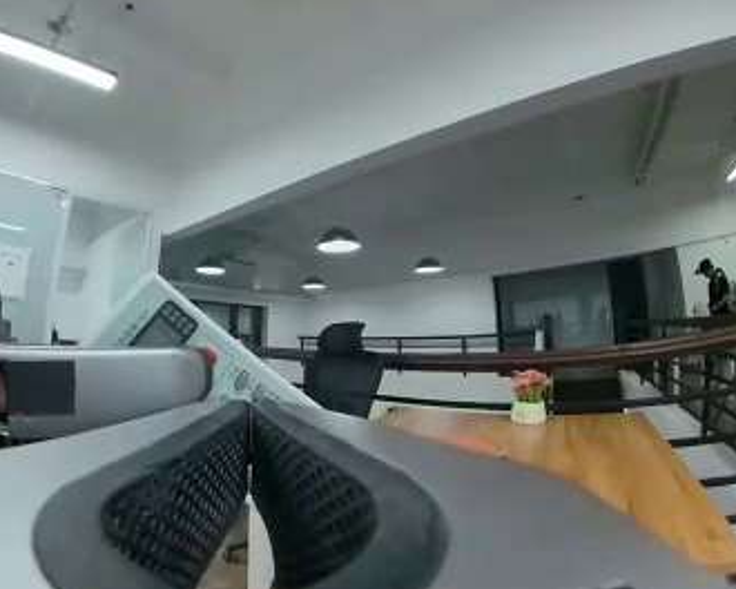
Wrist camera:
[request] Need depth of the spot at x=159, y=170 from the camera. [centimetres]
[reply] 340.5 centimetres
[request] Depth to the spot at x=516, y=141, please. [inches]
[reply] 180.0 inches
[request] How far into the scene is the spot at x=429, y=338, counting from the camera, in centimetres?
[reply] 753.4 centimetres
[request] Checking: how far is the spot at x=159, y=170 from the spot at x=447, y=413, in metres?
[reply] 3.961 metres
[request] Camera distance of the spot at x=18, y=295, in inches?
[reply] 82.4 inches
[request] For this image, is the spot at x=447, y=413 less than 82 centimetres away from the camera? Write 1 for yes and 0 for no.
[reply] 0
